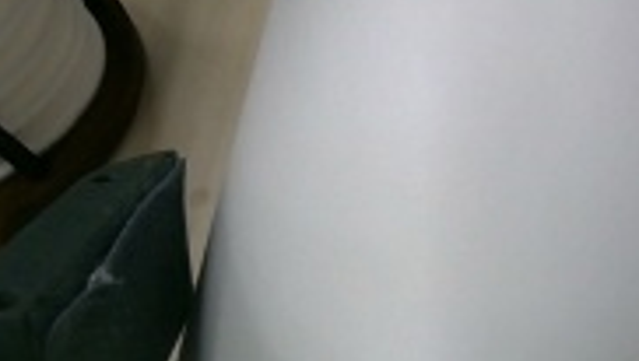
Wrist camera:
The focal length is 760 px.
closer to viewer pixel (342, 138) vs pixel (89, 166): Pixel (342, 138)
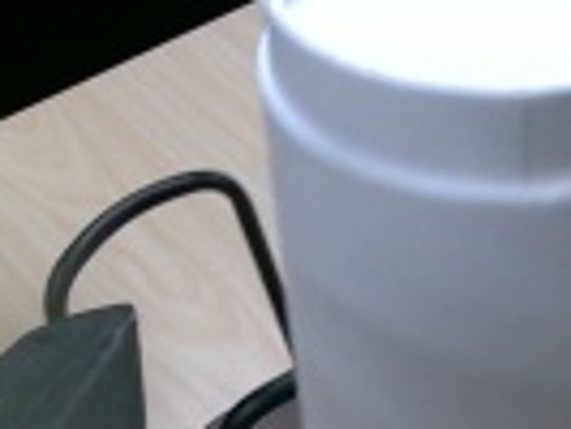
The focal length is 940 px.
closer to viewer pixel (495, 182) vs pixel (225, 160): Pixel (495, 182)
